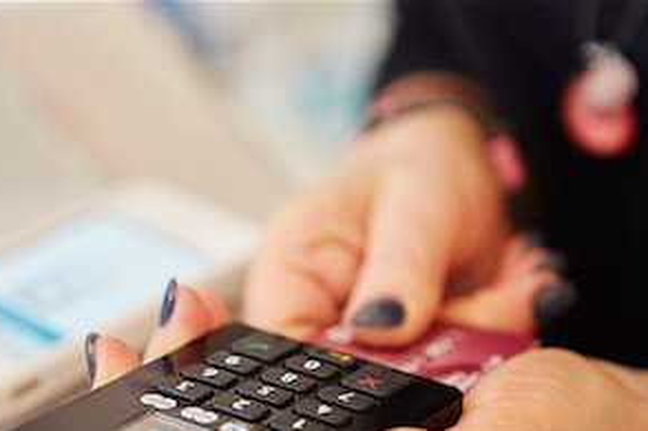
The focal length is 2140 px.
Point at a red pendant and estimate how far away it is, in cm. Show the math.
Location: (602, 102)
Endpoints: (602, 158), (604, 45)
Size in pixels = √((604 − 602)² + (158 − 45)²) = 113 px
Actual size ≈ 3.6 cm
Depth = focal length × actual size ÷ size in pixels = 2140 × 3.6 ÷ 113 = 68.2 cm
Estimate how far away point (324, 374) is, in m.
0.52
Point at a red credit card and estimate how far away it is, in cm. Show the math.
Location: (439, 352)
Endpoints: (308, 341), (536, 345)
Size in pixels = √((536 − 308)² + (345 − 341)²) = 228 px
Actual size ≈ 6.0 cm
Depth = focal length × actual size ÷ size in pixels = 2140 × 6.0 ÷ 228 = 56.3 cm
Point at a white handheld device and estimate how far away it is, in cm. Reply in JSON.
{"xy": [49, 301], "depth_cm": 62.6}
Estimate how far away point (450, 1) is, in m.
0.75
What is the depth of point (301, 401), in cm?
50.9
